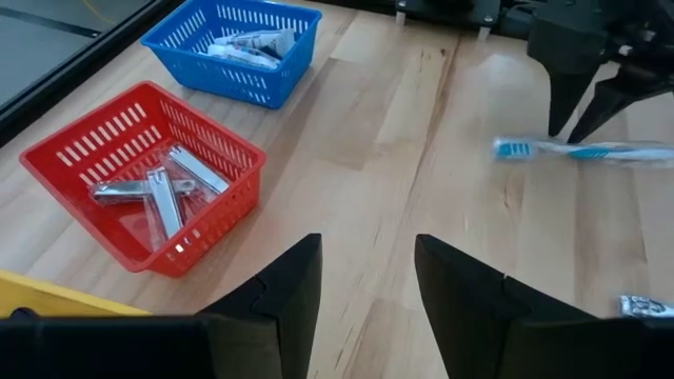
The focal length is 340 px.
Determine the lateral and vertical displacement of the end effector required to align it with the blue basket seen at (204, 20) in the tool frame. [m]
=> left by 0.168, then up by 0.110
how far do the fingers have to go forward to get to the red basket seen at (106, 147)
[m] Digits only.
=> 0.187
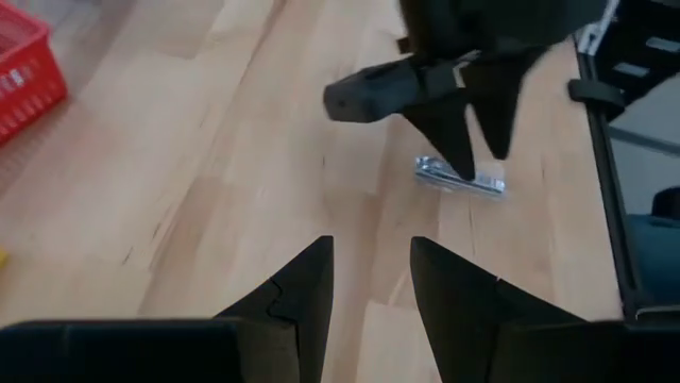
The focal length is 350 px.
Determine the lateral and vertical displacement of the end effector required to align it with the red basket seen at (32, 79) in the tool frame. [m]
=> left by 0.220, then up by 0.050
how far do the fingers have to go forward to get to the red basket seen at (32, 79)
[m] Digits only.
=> 0.145
